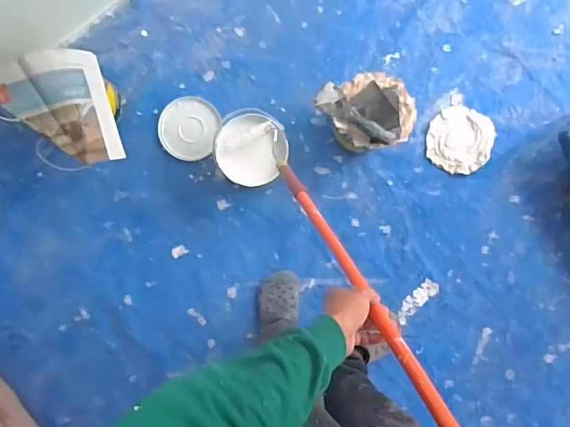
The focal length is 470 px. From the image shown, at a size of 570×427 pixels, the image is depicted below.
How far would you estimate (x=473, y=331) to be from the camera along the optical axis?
1.31m

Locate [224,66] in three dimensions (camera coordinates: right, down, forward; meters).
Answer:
(-0.169, -0.411, 1.319)

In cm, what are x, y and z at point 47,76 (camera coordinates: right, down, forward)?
(-53.8, -31.1, 107.4)

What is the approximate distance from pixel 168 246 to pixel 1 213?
0.47m

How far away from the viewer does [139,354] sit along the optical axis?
1340 millimetres

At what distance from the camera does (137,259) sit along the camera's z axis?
4.345 ft

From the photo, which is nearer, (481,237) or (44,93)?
(44,93)

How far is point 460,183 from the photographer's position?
4.298ft

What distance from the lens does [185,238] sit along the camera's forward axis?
131.3 centimetres

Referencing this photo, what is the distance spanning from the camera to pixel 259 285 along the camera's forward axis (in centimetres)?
130.4

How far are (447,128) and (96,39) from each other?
0.99m

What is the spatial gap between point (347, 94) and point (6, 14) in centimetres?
90.3

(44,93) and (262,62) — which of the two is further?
(262,62)

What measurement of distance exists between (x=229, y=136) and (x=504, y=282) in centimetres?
86.7

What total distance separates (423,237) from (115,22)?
103.8cm

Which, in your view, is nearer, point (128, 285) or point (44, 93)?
point (44, 93)

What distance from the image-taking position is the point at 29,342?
4.318 feet

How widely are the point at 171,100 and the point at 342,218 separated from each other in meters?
0.57

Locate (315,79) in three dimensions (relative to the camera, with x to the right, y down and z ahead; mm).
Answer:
(84, -371, 1312)

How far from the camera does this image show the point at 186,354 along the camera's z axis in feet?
4.35

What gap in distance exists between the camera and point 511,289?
4.366ft
